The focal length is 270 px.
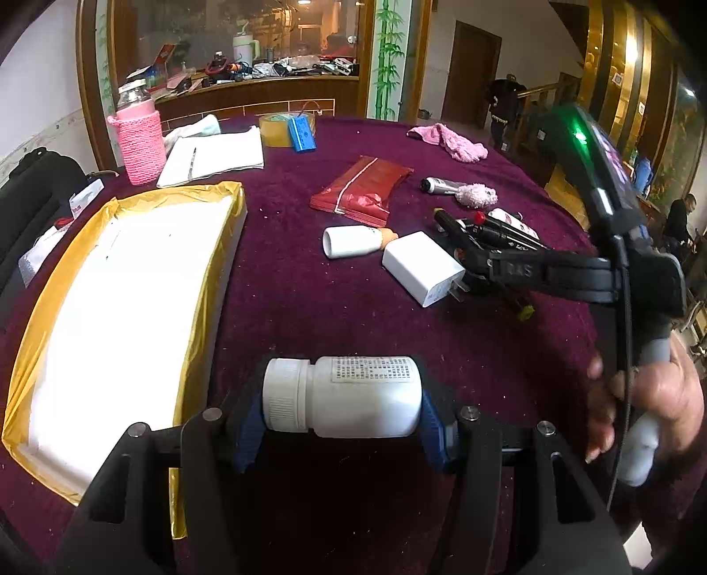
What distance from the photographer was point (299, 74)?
2.932 ft

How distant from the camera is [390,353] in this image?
0.183 m

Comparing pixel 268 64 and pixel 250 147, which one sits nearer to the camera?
pixel 250 147

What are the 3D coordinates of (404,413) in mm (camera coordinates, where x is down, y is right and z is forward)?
(41, 22, 83)

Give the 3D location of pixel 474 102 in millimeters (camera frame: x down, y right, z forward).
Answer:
(-3248, 2323, 3451)

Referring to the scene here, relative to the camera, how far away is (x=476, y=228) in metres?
0.235

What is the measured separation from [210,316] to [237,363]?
37 mm

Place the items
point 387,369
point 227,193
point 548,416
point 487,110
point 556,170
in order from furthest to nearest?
point 487,110 > point 556,170 > point 227,193 > point 548,416 > point 387,369

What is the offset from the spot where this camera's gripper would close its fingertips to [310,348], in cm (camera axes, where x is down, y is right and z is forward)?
(0.5, -2.0, 5.2)

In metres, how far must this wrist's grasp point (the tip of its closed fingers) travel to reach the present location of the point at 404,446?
0.069

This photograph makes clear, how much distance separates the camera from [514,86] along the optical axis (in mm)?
1844

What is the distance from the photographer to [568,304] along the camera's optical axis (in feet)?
0.724

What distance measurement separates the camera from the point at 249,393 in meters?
0.082

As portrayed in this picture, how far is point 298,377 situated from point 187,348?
0.253ft

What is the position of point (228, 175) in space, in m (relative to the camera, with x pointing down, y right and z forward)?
(-0.171, -0.165, 0.354)

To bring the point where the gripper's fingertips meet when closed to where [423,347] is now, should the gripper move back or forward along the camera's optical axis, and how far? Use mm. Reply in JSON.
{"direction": "forward", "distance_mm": 56}

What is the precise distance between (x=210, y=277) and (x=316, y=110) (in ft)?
3.805

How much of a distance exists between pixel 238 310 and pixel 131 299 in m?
0.108

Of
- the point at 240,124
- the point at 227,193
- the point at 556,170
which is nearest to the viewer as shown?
the point at 227,193

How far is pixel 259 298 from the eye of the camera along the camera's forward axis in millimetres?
209

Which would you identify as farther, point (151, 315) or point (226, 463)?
point (151, 315)

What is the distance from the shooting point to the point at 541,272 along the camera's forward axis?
0.100 m

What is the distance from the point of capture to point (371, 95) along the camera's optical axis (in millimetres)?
1098

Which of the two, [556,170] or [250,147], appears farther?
[556,170]

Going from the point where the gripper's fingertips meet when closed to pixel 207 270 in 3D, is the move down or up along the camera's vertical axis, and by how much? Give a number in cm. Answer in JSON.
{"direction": "up", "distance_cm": 4.8}

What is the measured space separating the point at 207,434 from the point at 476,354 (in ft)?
0.607

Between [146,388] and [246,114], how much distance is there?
1.196 metres
